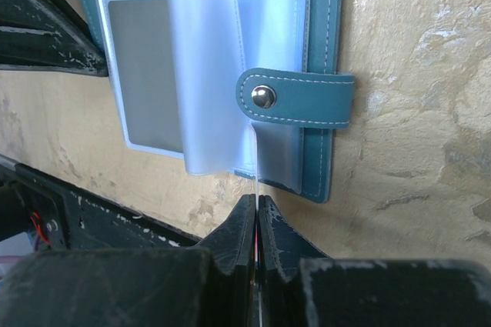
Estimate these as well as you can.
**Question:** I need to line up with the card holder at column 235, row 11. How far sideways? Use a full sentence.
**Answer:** The sideways correction needed to align the end effector with the card holder is 1.0 cm left.

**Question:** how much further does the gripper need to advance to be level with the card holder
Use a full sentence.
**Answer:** The along-axis distance from the fingertips to the card holder works out to 6.2 cm.

